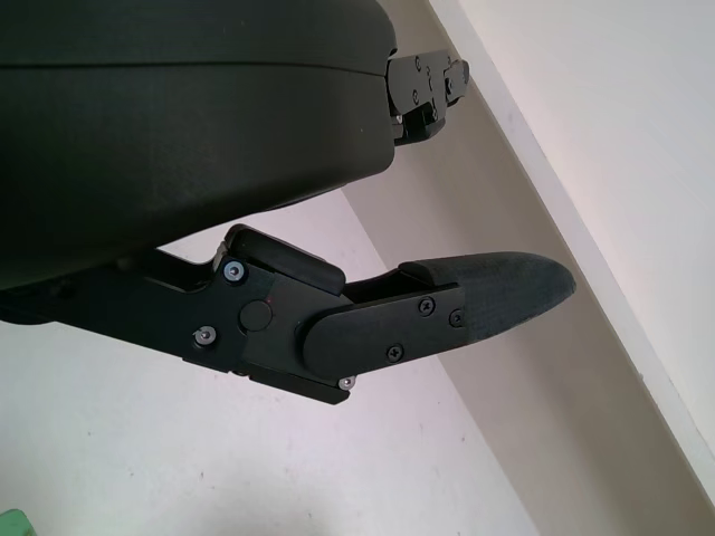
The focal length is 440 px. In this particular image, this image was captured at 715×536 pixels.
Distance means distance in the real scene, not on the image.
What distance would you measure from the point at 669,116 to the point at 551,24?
0.159 m

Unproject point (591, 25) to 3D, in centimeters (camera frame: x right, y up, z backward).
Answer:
(23.8, 24.3, -44.0)

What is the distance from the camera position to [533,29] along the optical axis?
0.448 m

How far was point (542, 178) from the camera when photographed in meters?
0.468

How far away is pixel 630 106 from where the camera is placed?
45.7cm

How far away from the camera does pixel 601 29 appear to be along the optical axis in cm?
44.0

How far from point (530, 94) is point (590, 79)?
6.2 centimetres

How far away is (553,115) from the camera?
468 mm

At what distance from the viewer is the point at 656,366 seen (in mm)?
508

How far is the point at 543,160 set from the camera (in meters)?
0.465

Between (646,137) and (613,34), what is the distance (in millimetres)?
113

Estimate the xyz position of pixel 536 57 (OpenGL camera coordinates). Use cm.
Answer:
(18.8, 21.5, -45.3)

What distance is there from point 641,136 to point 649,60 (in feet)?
0.245

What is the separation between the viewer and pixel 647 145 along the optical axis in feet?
1.536

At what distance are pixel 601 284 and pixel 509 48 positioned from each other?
275 millimetres

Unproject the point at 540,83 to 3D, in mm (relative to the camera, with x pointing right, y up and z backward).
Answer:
(194, 191, -459)

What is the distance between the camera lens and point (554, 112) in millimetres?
467

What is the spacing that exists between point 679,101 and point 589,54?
10.6cm
